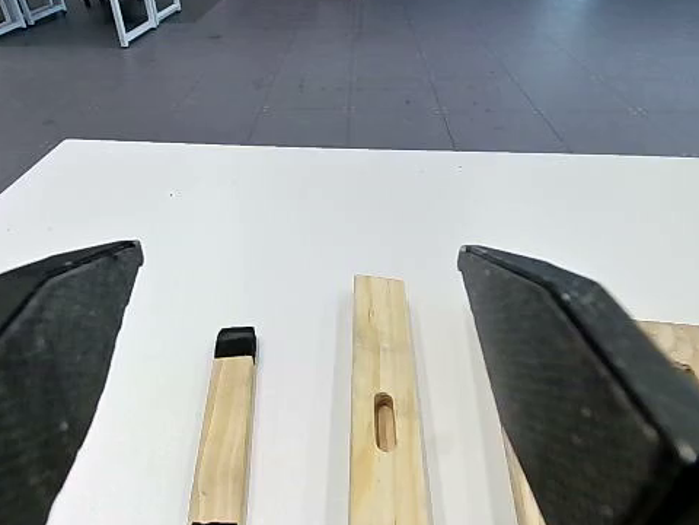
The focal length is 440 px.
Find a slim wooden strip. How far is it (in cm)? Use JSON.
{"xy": [389, 502], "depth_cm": 20.4}
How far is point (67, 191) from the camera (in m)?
0.445
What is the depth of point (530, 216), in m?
0.398
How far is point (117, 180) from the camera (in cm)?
46.0
